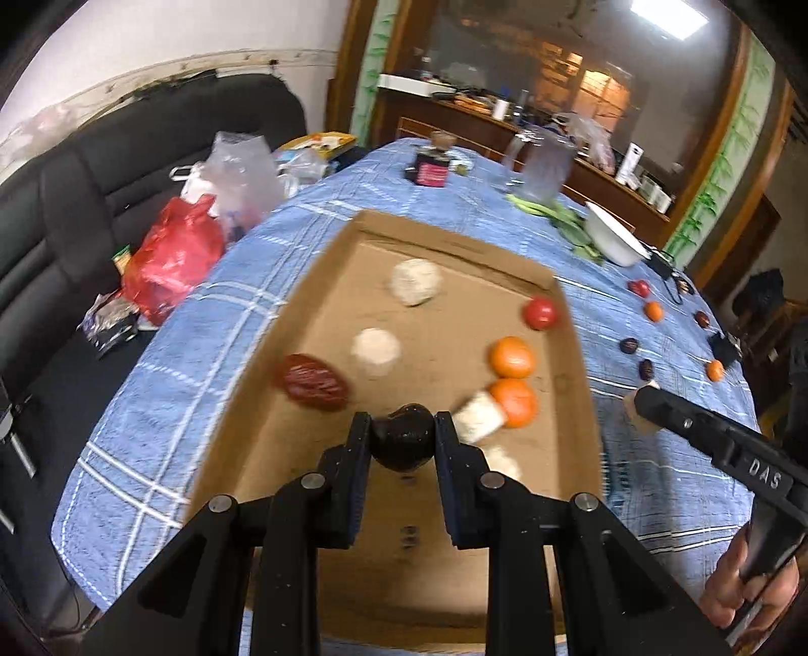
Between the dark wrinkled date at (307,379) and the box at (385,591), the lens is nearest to the box.
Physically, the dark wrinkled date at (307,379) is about 4.2 cm in length.
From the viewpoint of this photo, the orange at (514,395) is 18.3 cm away.
